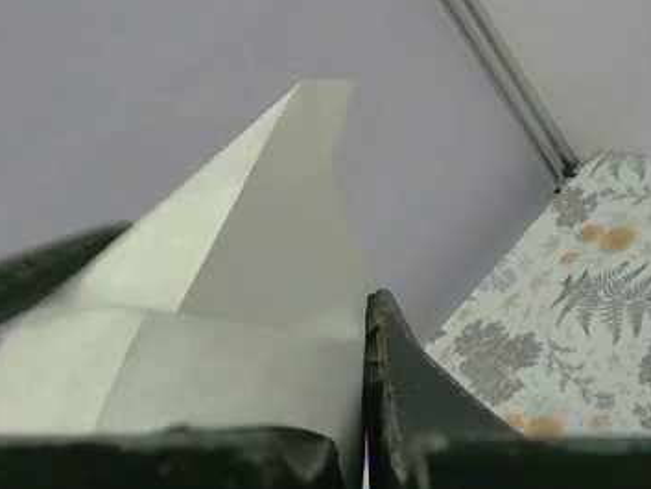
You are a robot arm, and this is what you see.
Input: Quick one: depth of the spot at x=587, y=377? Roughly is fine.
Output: Approximately 652 millimetres
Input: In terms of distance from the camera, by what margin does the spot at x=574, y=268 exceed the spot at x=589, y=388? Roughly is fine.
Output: Approximately 121 millimetres
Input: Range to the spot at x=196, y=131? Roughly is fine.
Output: Approximately 739 millimetres
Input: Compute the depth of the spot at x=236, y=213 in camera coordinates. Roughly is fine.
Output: Approximately 121 millimetres
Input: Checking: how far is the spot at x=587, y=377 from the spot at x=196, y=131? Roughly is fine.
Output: Approximately 448 millimetres
